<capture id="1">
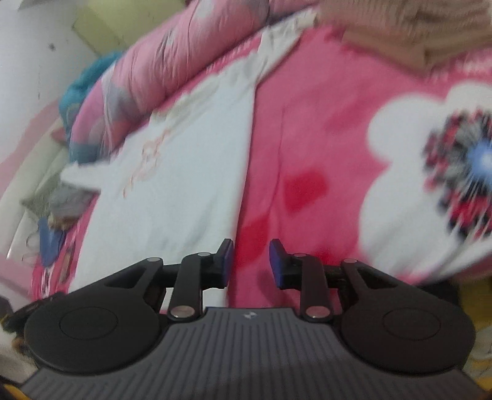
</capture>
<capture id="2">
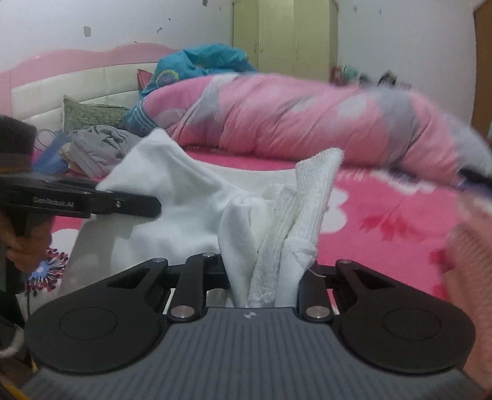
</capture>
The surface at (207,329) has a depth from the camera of 4.8 cm.
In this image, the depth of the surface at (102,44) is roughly 105.4 cm.
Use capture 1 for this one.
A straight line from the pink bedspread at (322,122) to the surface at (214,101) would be 27.2 cm long.
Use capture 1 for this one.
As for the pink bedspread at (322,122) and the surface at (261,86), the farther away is the surface at (261,86).
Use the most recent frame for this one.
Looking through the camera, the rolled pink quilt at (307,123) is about 63.7 cm away.
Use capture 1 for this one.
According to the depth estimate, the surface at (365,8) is 20.1 cm from the camera.
